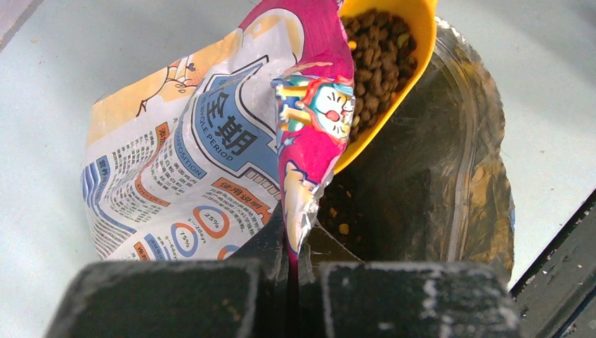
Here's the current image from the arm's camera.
> If you measured from the camera, would the bag at pixel [211, 141] or pixel [118, 60] be closer?
The bag at pixel [211, 141].
> Estimate how far from the lens pixel [331, 65] is.
Around 11.5 cm.
> Tell me how far into the scene pixel [60, 217] sits, measured from the camera.
Around 39.4 cm.
> Estimate the camera's range to pixel [571, 320].
Around 33.9 cm.
> depth from camera for pixel [168, 224]
Around 20.0 cm.
